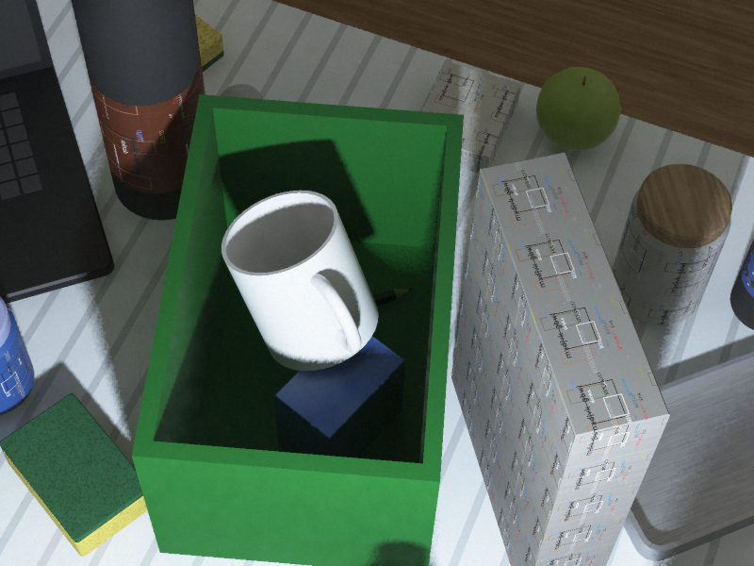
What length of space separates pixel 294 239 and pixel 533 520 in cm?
27.9

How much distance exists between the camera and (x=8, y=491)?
1107 millimetres

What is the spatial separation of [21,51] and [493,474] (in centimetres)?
57.3

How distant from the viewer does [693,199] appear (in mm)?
1105

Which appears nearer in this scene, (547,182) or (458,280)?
(547,182)

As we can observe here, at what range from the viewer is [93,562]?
1.079m

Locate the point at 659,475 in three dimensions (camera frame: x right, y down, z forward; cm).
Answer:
(21.8, 14.9, 112.2)

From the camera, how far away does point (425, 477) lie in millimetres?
935

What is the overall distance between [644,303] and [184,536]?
409 millimetres

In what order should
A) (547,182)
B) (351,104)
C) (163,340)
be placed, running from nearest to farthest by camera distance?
(547,182), (163,340), (351,104)

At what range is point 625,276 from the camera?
1.165 meters

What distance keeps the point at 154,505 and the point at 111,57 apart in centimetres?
32.7

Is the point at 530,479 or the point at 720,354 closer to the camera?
the point at 530,479

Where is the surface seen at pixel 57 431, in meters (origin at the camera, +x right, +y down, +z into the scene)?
(-0.241, 0.112, 1.096)

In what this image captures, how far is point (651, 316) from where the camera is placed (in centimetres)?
118.0

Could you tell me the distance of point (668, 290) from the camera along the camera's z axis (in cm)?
114.3

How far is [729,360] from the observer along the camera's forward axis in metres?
1.155
